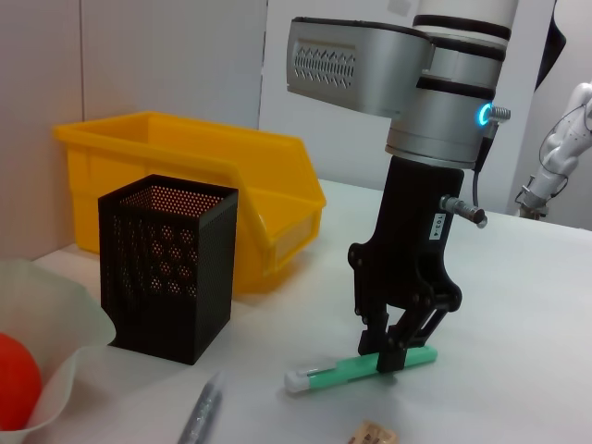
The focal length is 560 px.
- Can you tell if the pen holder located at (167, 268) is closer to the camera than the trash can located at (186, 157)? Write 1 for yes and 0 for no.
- 1
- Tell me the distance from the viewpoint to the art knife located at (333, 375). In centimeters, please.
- ~37.4 centimeters
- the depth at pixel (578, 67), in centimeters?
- ~239.3 centimeters
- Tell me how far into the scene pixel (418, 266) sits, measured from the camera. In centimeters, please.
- ~34.7 centimeters
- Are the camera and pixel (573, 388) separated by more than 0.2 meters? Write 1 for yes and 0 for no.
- 1
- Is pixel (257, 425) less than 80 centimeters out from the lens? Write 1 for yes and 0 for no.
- 1
